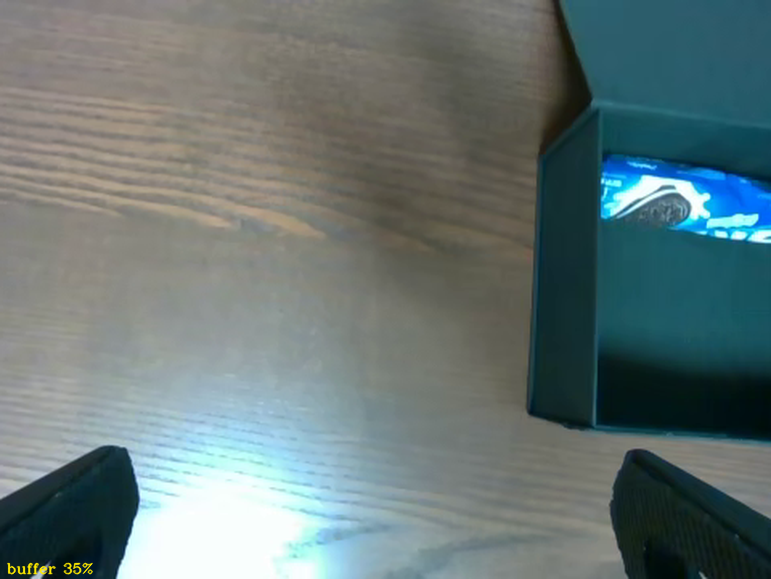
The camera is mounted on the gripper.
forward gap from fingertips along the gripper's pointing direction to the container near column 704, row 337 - 9 in.
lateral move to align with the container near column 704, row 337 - Right: 9 in.
